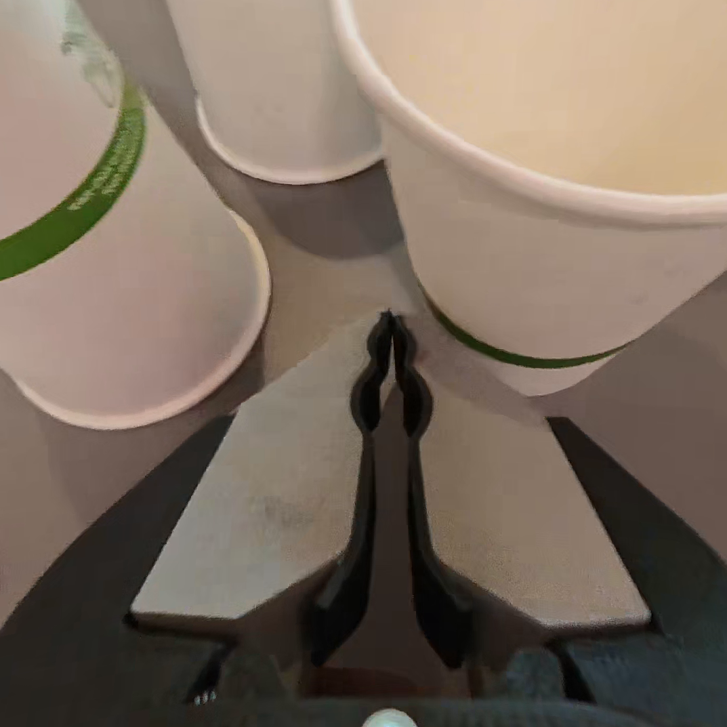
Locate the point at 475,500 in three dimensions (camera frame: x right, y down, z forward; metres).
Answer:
(0.017, 0.020, 0.079)

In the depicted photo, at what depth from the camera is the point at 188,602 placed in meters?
0.07

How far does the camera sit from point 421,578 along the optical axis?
7.5 cm

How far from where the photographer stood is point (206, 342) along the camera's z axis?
0.541 feet

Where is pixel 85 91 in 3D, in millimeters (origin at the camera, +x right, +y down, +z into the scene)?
(-52, -52, 107)

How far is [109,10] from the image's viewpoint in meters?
0.25

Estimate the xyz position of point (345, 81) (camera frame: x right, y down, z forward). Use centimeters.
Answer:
(-0.5, -9.0, 17.4)

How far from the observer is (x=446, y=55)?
108 millimetres

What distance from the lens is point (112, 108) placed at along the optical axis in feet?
0.38

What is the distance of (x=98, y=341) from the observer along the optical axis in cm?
14.0

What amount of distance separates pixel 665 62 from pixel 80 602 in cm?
13.8

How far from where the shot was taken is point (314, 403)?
10.0 centimetres

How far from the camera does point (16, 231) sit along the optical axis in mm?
108

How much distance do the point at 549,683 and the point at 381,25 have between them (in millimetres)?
99
